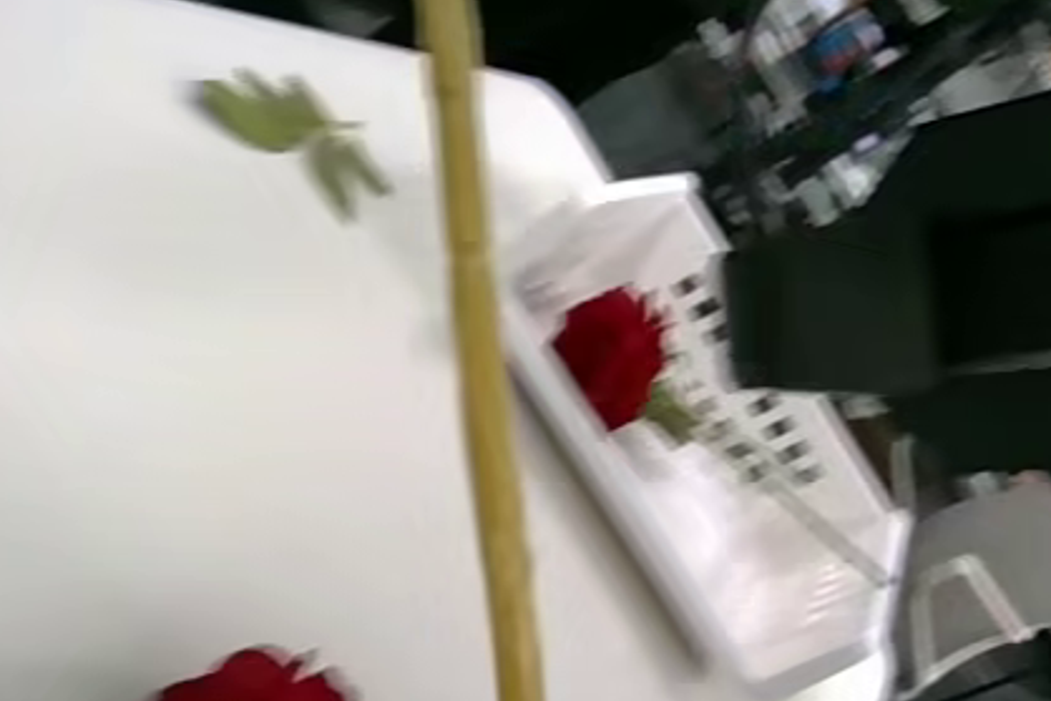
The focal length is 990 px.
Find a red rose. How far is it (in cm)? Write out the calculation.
Position in the image: (614, 350)
Opposite edges: (585, 302), (647, 394)
Span in pixels = sqrt((647 - 585)**2 + (394 - 302)**2) = 111 px
Actual span ~ 7.9 cm
Distance from the camera = focal length * actual span / span in pixels = 990 * 7.9 / 111 = 70.5 cm
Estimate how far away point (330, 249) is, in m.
0.610
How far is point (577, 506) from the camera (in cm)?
69.2
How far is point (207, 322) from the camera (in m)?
0.497
